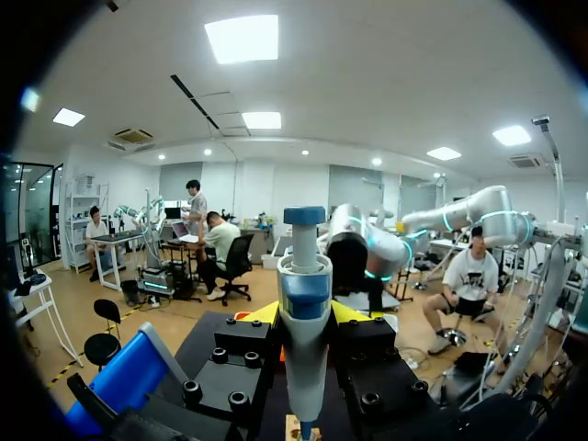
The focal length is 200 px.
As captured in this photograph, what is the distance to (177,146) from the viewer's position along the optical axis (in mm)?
3300

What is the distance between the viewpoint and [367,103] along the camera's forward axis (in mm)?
2064

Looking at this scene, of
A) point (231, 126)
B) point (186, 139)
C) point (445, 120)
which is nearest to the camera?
point (445, 120)

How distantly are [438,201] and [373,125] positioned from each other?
4438mm

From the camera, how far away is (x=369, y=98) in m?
1.932

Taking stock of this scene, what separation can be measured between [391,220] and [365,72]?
4.931m

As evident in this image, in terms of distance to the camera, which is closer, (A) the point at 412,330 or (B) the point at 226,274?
(A) the point at 412,330

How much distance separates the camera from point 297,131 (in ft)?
10.966

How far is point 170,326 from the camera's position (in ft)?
4.851

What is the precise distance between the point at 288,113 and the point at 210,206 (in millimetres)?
3666

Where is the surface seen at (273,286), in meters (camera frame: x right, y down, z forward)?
(-0.466, 0.887, 2.945)

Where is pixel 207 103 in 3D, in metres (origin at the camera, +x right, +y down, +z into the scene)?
(-1.315, -1.730, 2.024)

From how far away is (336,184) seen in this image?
545.5 cm

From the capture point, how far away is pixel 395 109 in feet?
6.794

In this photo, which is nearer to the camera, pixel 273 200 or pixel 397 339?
pixel 397 339

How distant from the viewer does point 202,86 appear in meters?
1.601

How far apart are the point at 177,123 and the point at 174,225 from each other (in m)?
1.857

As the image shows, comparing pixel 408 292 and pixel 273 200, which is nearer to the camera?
pixel 408 292

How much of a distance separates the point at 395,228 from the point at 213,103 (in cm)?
521.1

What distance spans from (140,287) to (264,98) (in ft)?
9.961

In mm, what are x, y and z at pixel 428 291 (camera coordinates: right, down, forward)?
(2140, 1063, 2718)

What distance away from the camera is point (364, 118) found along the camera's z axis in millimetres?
2544

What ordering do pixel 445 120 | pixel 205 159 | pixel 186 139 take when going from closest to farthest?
pixel 445 120 → pixel 186 139 → pixel 205 159
